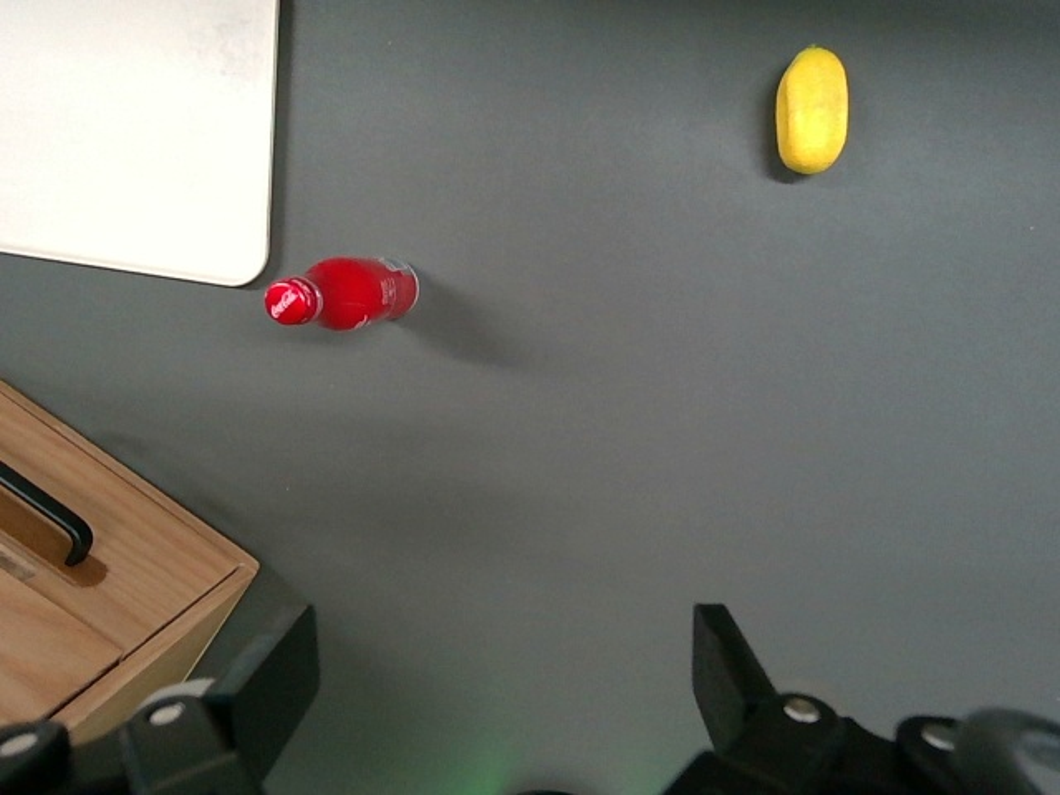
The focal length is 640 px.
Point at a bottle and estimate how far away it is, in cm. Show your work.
Pixel: (343, 293)
Edge pixels: (342, 257), (342, 328)
Apparent size = 328 - 257 = 71 px
True size ≈ 5.1 cm
Distance = focal length · true size / apparent size = 640 · 5.1 / 71 = 46.0 cm
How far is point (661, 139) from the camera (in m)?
0.504
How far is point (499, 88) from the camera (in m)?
0.507
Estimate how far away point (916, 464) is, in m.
0.539
